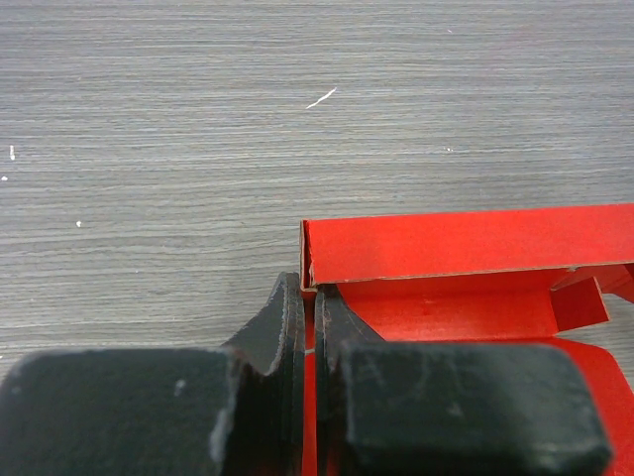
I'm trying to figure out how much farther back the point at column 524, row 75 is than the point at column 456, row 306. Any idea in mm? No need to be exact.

The gap is 82 millimeters.

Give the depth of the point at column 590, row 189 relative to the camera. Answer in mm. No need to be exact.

Approximately 224 millimeters.

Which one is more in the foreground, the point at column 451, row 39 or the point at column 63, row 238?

The point at column 63, row 238, I think.

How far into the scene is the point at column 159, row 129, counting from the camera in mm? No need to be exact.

Its depth is about 231 millimeters.

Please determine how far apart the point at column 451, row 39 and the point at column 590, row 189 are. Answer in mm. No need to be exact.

~137 millimeters

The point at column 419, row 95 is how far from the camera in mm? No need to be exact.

248 millimeters, roughly.

